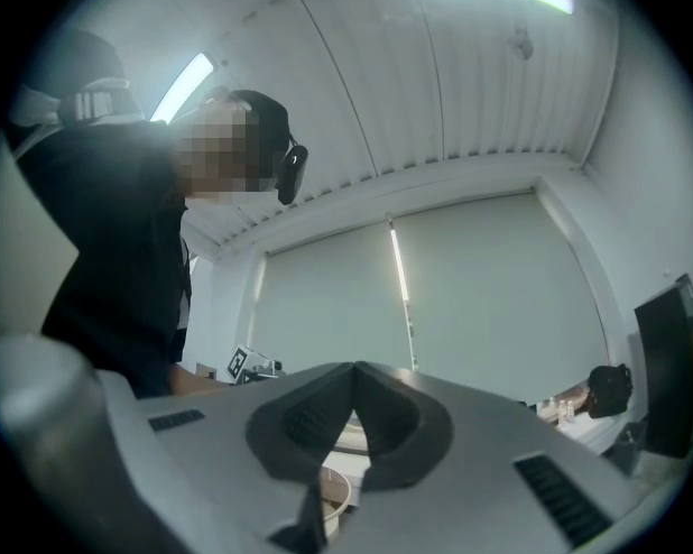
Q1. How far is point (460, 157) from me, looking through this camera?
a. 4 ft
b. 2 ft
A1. a. 4 ft

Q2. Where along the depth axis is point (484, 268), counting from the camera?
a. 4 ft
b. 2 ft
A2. a. 4 ft

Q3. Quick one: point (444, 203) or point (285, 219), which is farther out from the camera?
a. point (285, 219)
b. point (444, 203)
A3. a. point (285, 219)

